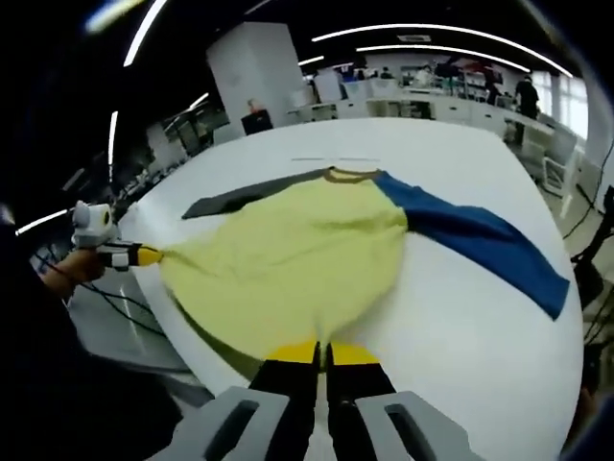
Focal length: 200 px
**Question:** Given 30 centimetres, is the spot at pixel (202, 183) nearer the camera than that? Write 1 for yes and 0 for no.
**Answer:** 0

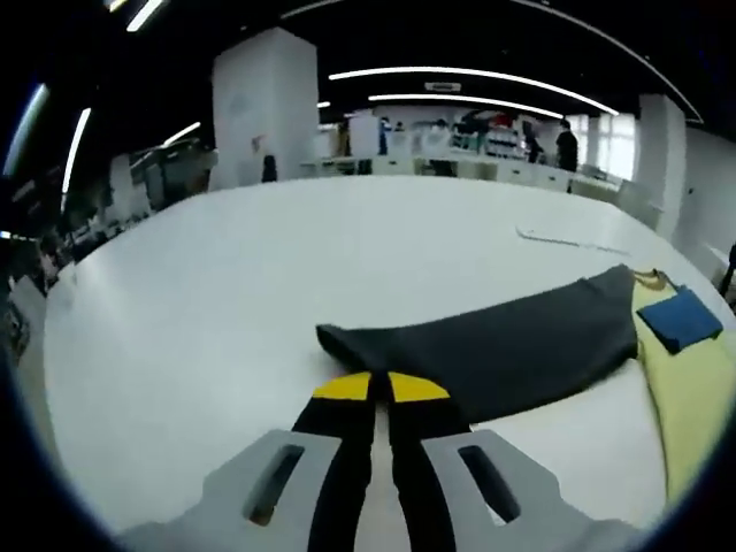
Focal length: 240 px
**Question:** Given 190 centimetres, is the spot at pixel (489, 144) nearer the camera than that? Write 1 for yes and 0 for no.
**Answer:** 0

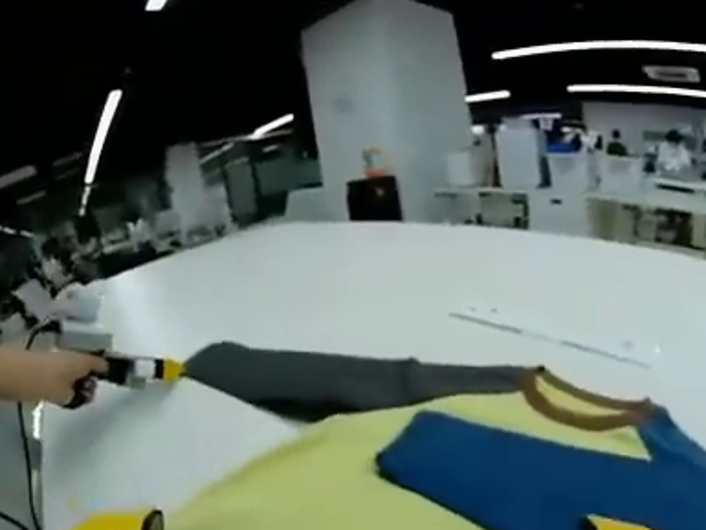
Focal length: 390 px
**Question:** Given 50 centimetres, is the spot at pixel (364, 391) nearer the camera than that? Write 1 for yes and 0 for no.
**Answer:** 1

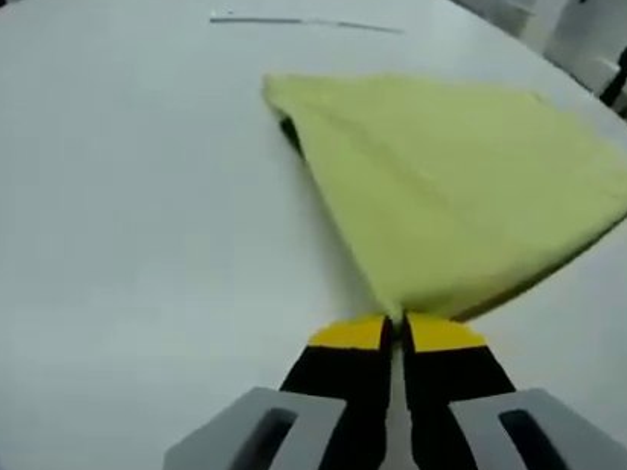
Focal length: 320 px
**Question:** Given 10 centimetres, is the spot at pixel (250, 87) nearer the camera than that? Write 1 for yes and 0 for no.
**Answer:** 0

